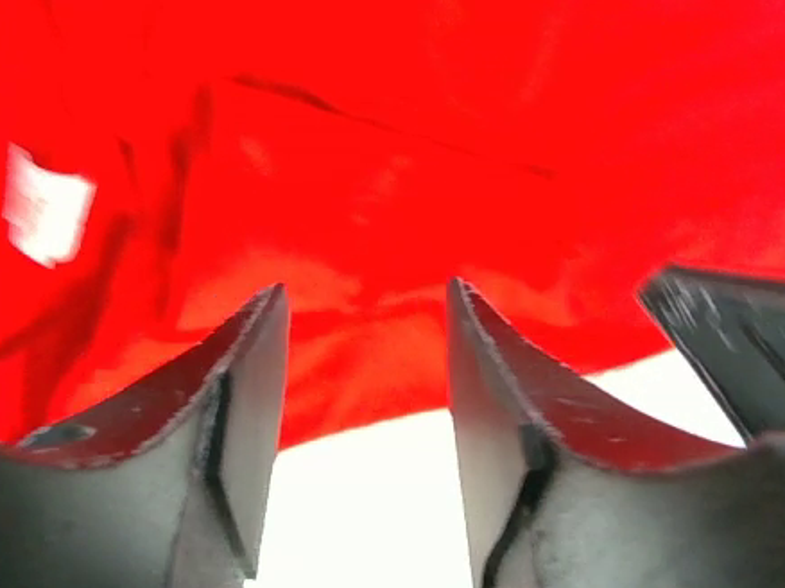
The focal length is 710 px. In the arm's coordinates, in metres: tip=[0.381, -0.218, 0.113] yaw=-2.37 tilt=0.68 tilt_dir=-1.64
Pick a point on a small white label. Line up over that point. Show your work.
Small white label: at (47, 203)
Spot straight below the gripper: (221, 172)
Offset right in the picture ≈ -0.049 m
Offset up in the picture ≈ -0.004 m
Picture right, in the arm's axes = (cos(yaw), sin(yaw)) = (cos(-2.37), sin(-2.37)) = (-0.717, -0.697)
Picture up, in the arm's axes = (-sin(yaw), cos(yaw)) = (0.697, -0.717)
Move = offset right × picture right + offset up × picture up = -0.049 × (-0.717, -0.697) + (-0.004) × (0.697, -0.717) = (0.032, 0.037) m
New position = tip + move = (0.381, -0.218) + (0.032, 0.037) = (0.413, -0.181) m
Distance to move = √(0.032² + 0.037²) = 0.049 m
Already lined up (within 0.02 m)? 0.049 ≥ 0.02, so no
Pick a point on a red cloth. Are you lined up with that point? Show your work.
Red cloth: at (337, 69)
Spot straight below the gripper: (221, 172)
Offset right in the picture ≈ 0.043 m
Offset up in the picture ≈ 0.025 m
Picture right, in the arm's axes = (cos(yaw), sin(yaw)) = (cos(-2.37), sin(-2.37)) = (-0.717, -0.697)
Picture up, in the arm's axes = (-sin(yaw), cos(yaw)) = (0.697, -0.717)
Move = offset right × picture right + offset up × picture up = 0.043 × (-0.717, -0.697) + 0.025 × (0.697, -0.717) = (-0.013, -0.048) m
New position = tip + move = (0.381, -0.218) + (-0.013, -0.048) = (0.368, -0.266) m
Distance to move = √((-0.013)² + (-0.048)²) = 0.050 m
Lined up (within 0.02 m)? 0.050 ≥ 0.02, so no
